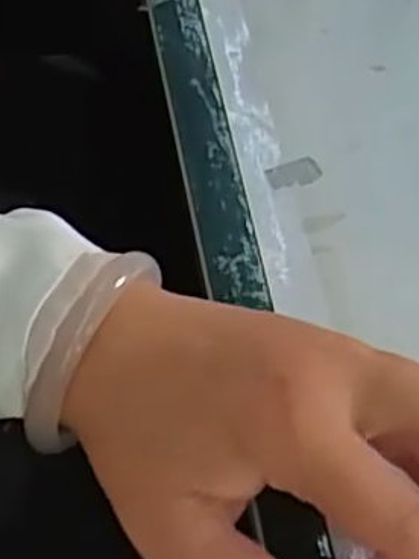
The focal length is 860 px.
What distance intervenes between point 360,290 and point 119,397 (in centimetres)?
12.3

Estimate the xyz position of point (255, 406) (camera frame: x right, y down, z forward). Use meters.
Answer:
(0.013, 0.035, 0.248)

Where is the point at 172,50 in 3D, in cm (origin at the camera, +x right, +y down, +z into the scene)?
(-1.8, -10.9, 40.3)

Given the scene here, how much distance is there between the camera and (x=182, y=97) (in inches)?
15.18

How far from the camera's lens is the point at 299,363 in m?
0.255

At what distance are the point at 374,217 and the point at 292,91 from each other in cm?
7.7

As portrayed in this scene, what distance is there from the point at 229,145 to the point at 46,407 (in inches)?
6.01

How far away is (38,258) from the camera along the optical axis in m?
0.277

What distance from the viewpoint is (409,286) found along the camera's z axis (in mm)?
342

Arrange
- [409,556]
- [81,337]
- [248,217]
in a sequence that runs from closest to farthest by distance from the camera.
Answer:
[409,556] → [81,337] → [248,217]

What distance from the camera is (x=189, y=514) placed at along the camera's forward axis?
0.246 m

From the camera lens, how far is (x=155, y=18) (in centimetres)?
41.3

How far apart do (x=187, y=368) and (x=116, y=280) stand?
0.143 feet

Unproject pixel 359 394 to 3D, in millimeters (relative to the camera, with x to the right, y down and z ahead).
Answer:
(43, 33, 252)

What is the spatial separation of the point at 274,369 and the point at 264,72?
189 mm

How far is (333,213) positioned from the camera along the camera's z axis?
359 millimetres

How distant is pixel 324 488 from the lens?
24.1 centimetres

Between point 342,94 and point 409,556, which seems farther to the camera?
point 342,94

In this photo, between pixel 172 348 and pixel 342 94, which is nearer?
pixel 172 348

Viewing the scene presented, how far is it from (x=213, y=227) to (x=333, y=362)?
118mm

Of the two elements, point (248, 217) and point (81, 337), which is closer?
point (81, 337)

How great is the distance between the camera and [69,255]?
280mm

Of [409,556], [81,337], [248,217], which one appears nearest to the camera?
[409,556]
